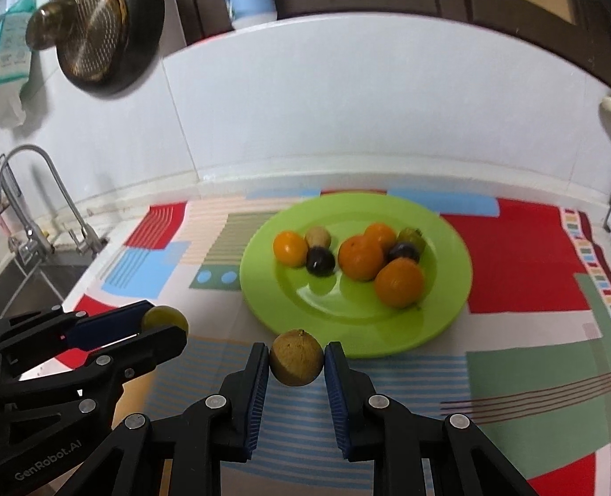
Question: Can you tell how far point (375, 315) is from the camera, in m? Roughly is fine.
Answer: 0.21

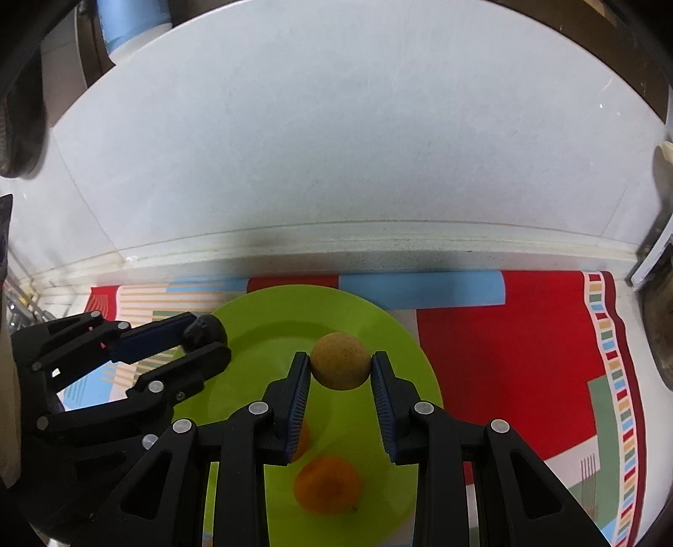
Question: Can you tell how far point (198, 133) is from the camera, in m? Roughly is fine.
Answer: 0.14

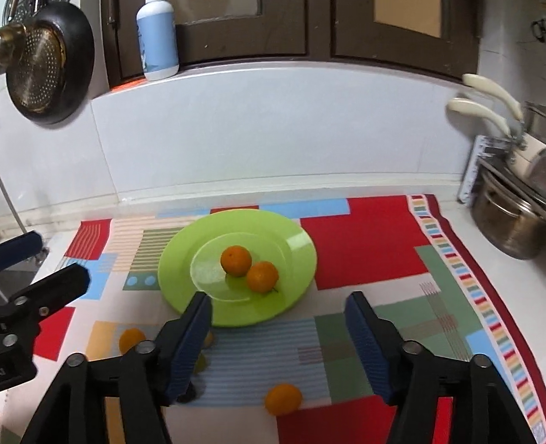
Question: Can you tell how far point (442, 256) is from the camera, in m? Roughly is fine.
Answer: 0.35

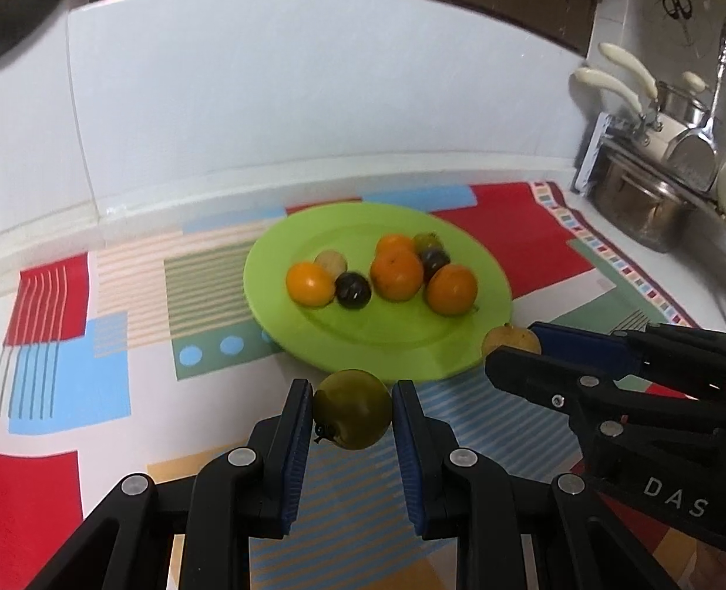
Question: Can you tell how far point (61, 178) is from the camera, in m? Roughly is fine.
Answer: 0.23

